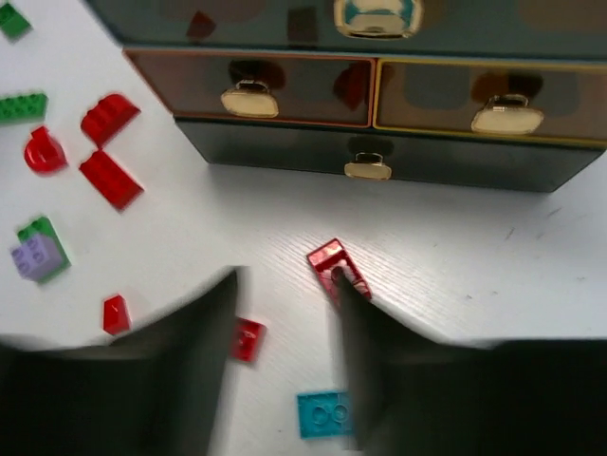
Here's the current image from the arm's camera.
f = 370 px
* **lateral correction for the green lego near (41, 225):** Left
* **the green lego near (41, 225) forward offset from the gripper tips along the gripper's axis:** 0.161 metres
